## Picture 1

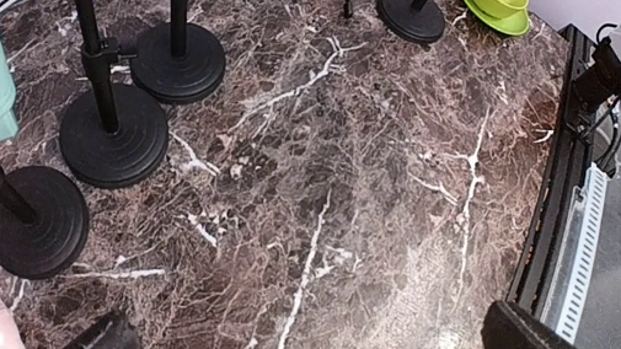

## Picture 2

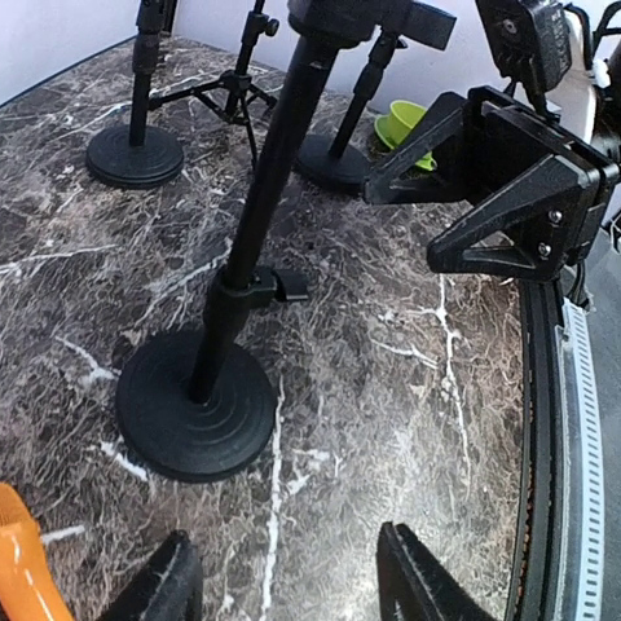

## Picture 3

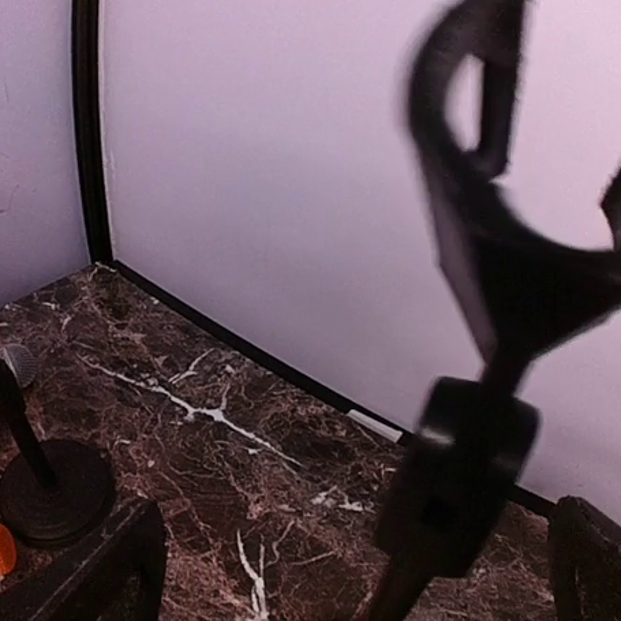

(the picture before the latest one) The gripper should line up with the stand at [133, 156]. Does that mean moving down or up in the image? up
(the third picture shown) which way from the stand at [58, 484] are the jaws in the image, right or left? right
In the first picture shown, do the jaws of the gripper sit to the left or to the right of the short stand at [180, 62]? right
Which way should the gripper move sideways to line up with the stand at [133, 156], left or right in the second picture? left
